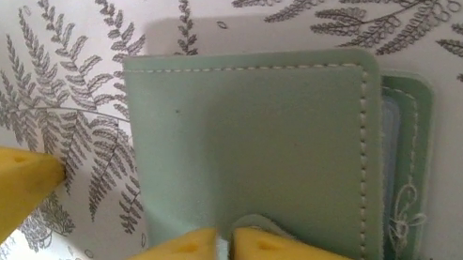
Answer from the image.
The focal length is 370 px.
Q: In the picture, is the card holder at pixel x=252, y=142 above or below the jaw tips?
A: Above.
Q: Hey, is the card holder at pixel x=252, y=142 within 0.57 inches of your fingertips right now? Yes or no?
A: No.
